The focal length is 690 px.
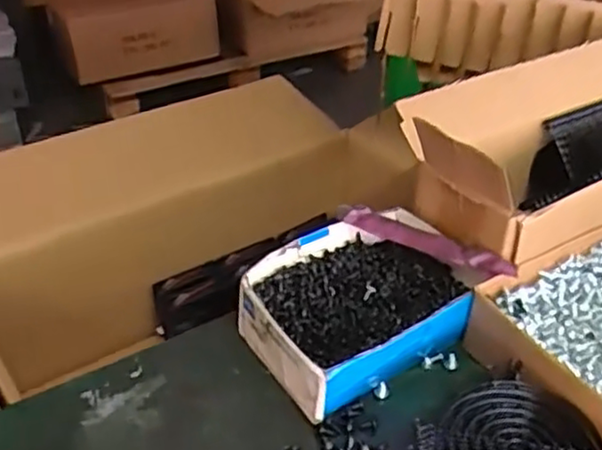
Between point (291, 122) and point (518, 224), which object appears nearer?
point (518, 224)

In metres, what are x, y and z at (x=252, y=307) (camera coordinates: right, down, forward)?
(-0.032, 0.055, 0.464)

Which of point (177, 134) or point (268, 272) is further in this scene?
point (177, 134)

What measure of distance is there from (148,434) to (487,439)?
20.5 centimetres

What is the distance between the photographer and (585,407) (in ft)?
1.32

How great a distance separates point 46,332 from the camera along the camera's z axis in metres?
0.86

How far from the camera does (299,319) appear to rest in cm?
47.2

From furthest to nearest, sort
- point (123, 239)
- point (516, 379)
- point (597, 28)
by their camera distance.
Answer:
point (123, 239) → point (597, 28) → point (516, 379)

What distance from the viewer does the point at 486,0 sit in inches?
28.09

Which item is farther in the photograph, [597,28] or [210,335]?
[597,28]

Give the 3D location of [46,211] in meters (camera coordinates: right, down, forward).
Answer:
(-0.354, -0.019, 0.955)

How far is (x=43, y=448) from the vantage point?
16.57 inches

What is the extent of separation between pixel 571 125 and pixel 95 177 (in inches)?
23.87

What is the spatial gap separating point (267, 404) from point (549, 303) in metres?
0.20

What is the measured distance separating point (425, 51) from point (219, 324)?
41.5 centimetres

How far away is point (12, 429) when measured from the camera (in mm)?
431

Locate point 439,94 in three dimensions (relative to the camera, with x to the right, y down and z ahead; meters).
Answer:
(0.111, -0.105, 0.553)

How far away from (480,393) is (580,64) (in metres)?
0.34

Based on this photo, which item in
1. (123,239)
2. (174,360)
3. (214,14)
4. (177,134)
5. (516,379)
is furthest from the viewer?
(214,14)

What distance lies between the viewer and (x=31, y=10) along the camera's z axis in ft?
6.61

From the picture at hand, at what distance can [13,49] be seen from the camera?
1.91 meters

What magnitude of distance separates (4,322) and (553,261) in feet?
2.09

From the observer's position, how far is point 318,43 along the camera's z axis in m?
2.37
